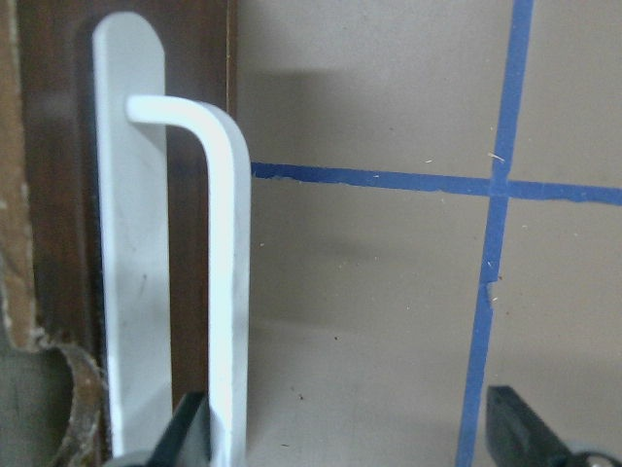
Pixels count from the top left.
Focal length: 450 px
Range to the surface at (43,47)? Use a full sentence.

The surface at (43,47) has a depth from the camera of 12.0 cm.

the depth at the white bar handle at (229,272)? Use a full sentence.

The white bar handle at (229,272) sits 13.1 cm from the camera.

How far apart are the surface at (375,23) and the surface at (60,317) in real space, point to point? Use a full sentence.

The direct distance between the surface at (375,23) and the surface at (60,317) works out to 21.8 cm.

